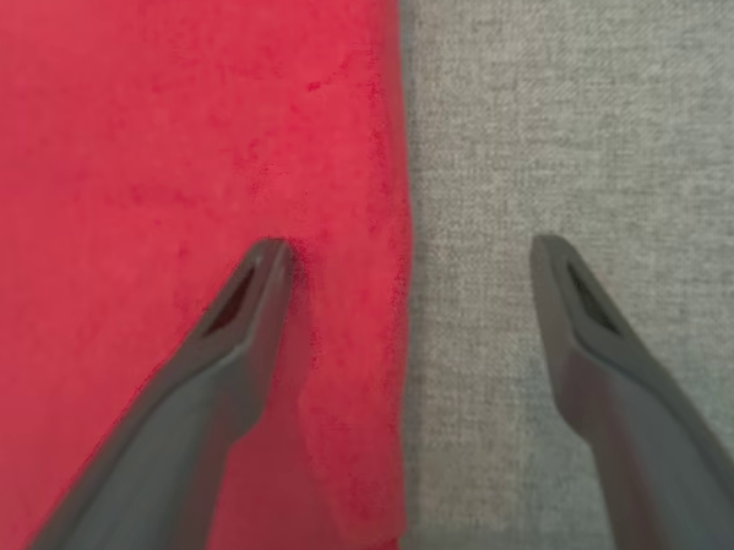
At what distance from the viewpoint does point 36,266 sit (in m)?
0.11

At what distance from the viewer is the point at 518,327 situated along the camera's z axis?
0.11m

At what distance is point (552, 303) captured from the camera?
0.10 meters

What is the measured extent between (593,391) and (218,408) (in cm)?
4.9

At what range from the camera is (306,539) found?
0.11 m

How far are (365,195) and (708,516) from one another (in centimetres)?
6.4

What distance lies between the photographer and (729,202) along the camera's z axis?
0.10 metres

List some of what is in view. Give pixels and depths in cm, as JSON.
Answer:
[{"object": "garment", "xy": [9, 195], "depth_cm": 11.1}]

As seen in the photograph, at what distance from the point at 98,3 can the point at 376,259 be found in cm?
6.9

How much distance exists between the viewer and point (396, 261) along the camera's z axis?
10.3 centimetres

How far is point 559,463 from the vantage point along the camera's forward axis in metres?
0.11

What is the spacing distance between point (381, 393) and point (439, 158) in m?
0.05

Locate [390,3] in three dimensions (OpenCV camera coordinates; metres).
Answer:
(0.004, -0.047, 0.099)

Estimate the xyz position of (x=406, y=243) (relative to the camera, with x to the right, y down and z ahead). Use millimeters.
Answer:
(7, -6, 105)

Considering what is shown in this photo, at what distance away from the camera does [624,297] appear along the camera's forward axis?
0.11 m
